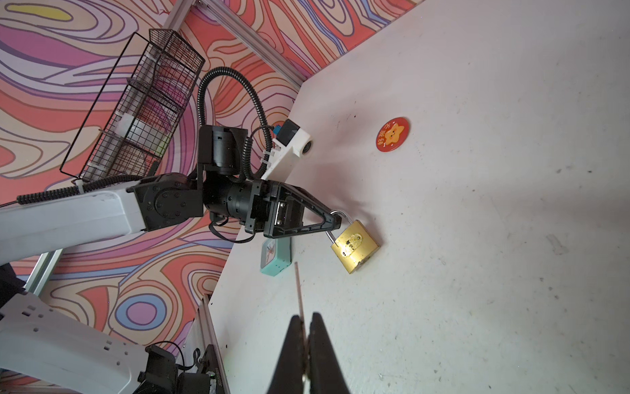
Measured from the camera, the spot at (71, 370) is 28.0 cm away.
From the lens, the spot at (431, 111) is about 29.3 cm away.
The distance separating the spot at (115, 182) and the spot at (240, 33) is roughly 59.0 cm.
